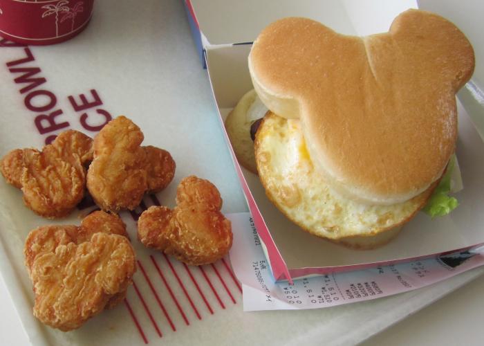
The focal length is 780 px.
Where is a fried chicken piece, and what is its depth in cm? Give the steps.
Location: (79, 269)
Endpoints: (36, 316), (122, 221)
Size in pixels = √((122 - 36)² + (316 - 221)²) = 128 px
Physical size ≈ 6.0 cm
Depth = focal length × physical size / size in pixels = 780 × 6.0 / 128 = 36.6 cm
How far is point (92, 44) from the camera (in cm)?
49.6
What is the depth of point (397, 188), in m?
0.382
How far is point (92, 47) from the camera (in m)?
0.494
